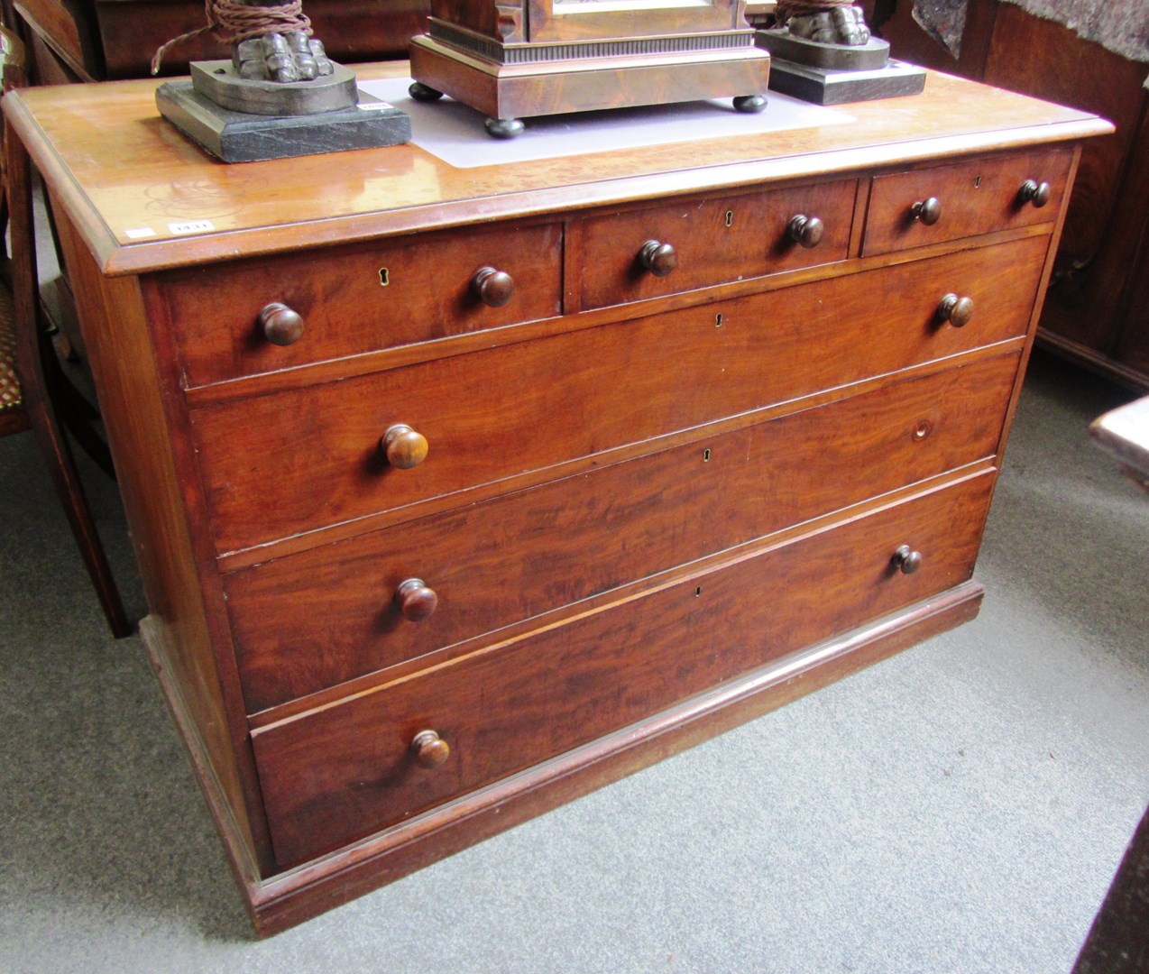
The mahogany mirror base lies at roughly 1.9m from the camera.
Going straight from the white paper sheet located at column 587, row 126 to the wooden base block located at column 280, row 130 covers 0.4m.
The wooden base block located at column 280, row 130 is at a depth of 1.8m.
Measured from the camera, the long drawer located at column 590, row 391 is 1.9m away.
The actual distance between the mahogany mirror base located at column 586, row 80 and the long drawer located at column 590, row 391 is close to 0.4m.
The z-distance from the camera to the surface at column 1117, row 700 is 2.4m.
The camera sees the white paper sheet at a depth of 2.0m.
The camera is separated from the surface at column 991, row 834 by 2.2m.
